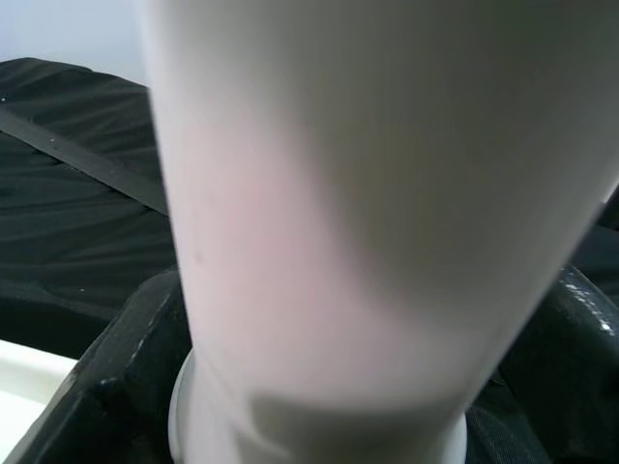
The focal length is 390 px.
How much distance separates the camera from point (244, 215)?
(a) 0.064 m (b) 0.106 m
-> a
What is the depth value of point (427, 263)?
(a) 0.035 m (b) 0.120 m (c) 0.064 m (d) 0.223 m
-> c
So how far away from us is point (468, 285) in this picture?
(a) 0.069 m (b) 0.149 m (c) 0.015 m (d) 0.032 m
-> a
